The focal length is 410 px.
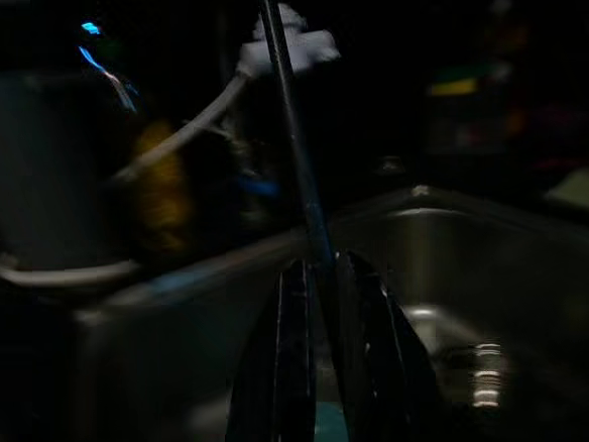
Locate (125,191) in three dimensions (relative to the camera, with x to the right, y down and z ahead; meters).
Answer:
(-0.203, -0.036, 0.495)

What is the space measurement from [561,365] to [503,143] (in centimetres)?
34.1

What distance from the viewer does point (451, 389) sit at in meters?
0.453

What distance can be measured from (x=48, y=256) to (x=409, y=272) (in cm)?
45.3

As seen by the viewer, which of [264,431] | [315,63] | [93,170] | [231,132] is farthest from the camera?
[231,132]

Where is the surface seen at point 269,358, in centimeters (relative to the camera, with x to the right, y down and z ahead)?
(-0.4, 2.5, 7.4)

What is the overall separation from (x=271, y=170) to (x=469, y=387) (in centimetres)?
33.5

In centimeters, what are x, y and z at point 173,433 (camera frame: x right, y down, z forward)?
(-13.7, 24.1, 46.3)

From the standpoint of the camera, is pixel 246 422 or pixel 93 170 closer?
pixel 246 422

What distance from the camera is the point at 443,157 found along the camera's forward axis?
26.32 inches

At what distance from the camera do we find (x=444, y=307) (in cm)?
59.0

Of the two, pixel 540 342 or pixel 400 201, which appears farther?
pixel 400 201

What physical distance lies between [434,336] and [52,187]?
505 millimetres

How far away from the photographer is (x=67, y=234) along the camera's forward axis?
42.1 cm

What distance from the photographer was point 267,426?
0.064m

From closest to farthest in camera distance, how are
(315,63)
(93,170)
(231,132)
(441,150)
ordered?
(315,63)
(93,170)
(231,132)
(441,150)

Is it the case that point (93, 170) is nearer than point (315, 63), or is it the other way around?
point (315, 63)

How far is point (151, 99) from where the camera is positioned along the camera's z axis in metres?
0.482

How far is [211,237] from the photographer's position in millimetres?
525

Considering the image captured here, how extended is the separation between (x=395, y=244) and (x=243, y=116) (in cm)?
27.0

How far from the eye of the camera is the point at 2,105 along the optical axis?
0.373 metres

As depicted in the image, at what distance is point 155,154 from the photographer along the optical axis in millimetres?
473

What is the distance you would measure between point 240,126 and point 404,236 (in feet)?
0.886
